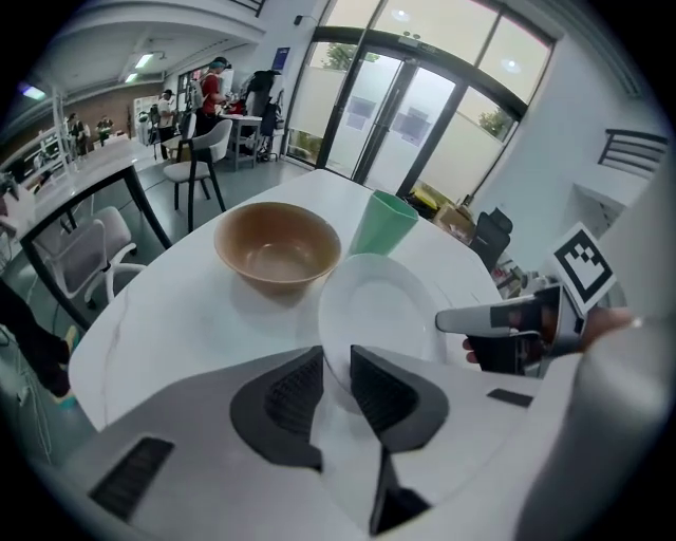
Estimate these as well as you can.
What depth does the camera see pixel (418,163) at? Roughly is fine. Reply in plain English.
It's about 2.0m away.
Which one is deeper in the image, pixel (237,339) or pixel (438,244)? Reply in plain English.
That's pixel (438,244).
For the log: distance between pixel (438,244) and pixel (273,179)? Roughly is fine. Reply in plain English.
They're about 2.4m apart.
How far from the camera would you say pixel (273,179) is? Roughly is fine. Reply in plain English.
Estimated at 2.1m.
